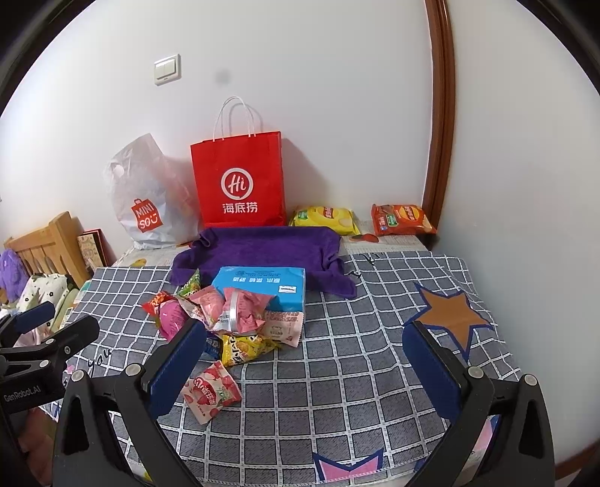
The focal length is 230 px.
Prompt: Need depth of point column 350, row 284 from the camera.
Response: Depth: 42.0 centimeters.

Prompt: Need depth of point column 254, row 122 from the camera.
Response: Depth: 54.3 centimeters.

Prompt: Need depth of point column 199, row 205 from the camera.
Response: Depth: 62.3 centimeters.

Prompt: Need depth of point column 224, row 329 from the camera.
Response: Depth: 26.6 centimeters.

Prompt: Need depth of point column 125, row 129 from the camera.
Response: Depth: 48.7 centimeters.

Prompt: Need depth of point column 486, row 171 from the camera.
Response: Depth: 40.5 centimeters.

